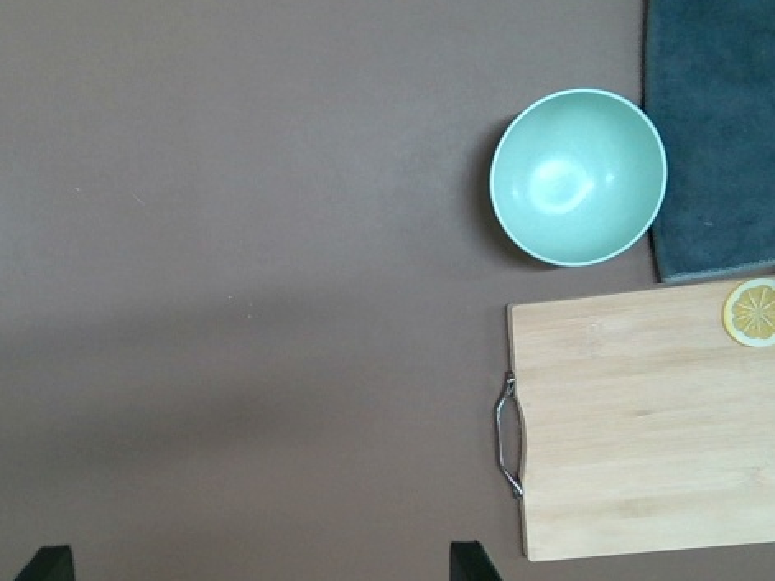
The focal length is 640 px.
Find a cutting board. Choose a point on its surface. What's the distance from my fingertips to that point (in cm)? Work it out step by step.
Where the fingertips would meet: at (264, 553), depth: about 16.4 cm
Cutting board: at (662, 427), depth: about 55.0 cm
Forward = object depth - fingertip depth = 55.0 - 16.4 = 38.6 cm
Right of the fingertips: about 32.0 cm
Down from the fingertips: about 3.2 cm
Total distance = sqrt(forward^2 + right^2 + down^2) = sqrt(38.6^2 + 32.0^2 + 3.2^2) = 50.2 cm
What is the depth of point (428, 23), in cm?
52.3
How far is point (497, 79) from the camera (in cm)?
52.7
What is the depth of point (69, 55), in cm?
54.1
